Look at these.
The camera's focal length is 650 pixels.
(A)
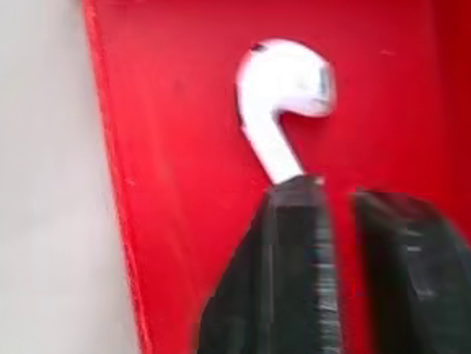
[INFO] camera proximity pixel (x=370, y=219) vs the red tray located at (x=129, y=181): pixel (x=370, y=219)
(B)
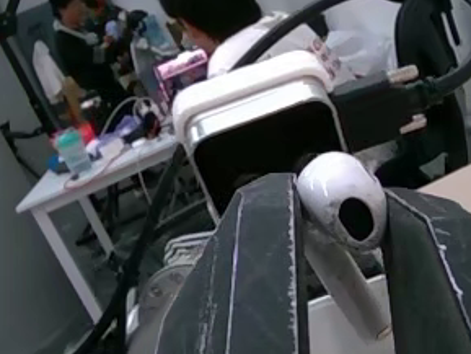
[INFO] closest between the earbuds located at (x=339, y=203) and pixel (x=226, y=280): pixel (x=226, y=280)
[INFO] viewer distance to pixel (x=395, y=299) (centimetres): 8.7
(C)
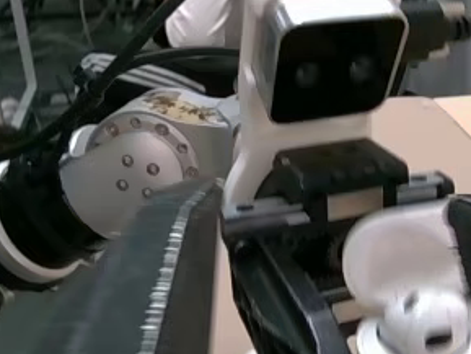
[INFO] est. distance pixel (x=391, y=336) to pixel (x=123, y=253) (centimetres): 9.0
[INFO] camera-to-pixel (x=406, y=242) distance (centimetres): 16.9
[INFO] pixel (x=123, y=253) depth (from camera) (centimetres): 7.2
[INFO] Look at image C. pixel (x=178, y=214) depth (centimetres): 8.0
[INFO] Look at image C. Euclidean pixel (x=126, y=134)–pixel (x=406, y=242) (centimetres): 15.0
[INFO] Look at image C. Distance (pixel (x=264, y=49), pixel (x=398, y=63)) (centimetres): 4.6
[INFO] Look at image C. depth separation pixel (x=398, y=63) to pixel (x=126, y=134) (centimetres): 8.0
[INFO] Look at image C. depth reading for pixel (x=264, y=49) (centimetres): 18.6
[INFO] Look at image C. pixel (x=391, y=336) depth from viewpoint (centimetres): 14.3
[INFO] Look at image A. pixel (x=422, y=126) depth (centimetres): 13.3
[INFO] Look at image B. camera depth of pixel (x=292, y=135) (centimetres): 18.2
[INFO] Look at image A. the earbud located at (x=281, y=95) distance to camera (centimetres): 12.7
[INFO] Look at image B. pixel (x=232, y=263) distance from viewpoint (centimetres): 7.0
